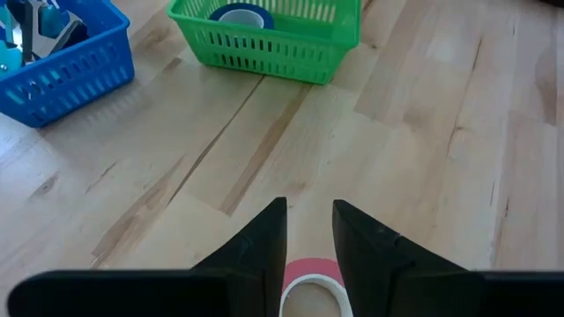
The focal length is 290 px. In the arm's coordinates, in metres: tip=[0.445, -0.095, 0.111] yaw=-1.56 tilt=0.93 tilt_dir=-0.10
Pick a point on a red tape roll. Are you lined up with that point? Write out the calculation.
Red tape roll: pixel (308, 268)
Spot straight below the gripper: (278, 267)
Error right in the picture ≈ 0.015 m
Error up in the picture ≈ -0.005 m
Picture right, in the arm's axes = (cos(yaw), sin(yaw)) = (cos(-1.56), sin(-1.56)) = (0.011, -1.000)
Picture up, in the arm's axes = (-sin(yaw), cos(yaw)) = (1.000, 0.011)
Move = error right × picture right + error up × picture up = 0.015 × (0.011, -1.000) + (-0.005) × (1.000, 0.011) = (-0.005, -0.015) m
Target = tip + move = (0.445, -0.095) + (-0.005, -0.015) = (0.440, -0.110) m
Distance to move = √((-0.005)² + (-0.015)²) = 0.016 m
Lined up (within 0.02 m)? 0.016 < 0.02, so yes
